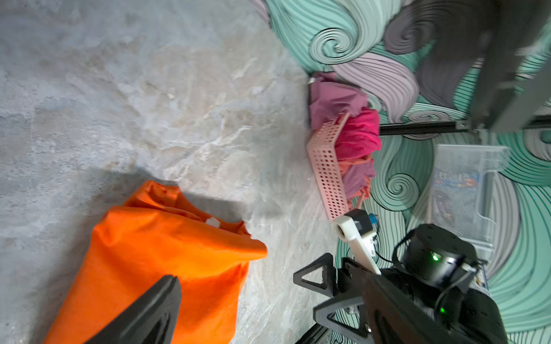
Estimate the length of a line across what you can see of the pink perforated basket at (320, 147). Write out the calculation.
True size ≈ 29.0 cm
Edge pixels: (327, 122), (327, 215)
Apparent size = 215 - 122 = 93 px
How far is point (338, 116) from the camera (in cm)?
52.5
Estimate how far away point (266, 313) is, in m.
0.430
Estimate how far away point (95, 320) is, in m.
0.187
